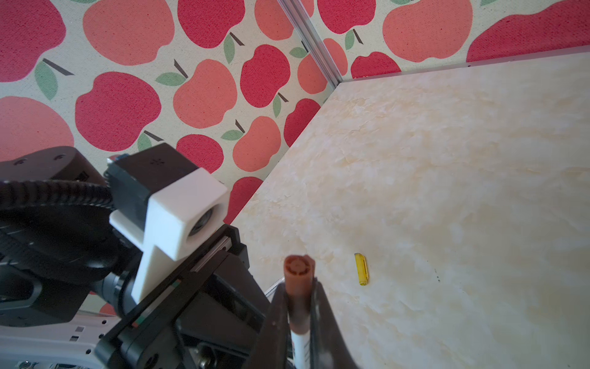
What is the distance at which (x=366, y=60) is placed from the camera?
61.5cm

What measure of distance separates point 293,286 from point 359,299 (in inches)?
10.23

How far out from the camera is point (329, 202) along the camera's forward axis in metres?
0.434

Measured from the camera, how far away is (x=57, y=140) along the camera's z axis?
46.5cm

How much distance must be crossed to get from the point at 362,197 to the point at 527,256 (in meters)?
0.214

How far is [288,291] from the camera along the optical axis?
0.274 feet

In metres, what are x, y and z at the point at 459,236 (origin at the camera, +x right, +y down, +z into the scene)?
(0.203, 0.072, 0.260)

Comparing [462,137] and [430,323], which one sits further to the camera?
[462,137]

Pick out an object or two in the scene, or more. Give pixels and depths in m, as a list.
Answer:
- yellow cap (362,269): 0.304 m

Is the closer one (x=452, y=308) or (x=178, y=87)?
(x=452, y=308)

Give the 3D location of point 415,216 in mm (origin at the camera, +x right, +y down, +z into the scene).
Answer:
(174, 57, 307)

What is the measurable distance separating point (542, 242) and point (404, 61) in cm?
46.9

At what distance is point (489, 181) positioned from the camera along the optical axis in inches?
10.67

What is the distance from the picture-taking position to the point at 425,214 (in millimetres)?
299

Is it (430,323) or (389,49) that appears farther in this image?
(389,49)

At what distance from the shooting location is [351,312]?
0.951 feet

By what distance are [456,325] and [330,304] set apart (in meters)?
0.155

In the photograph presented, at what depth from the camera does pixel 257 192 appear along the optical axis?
0.650m
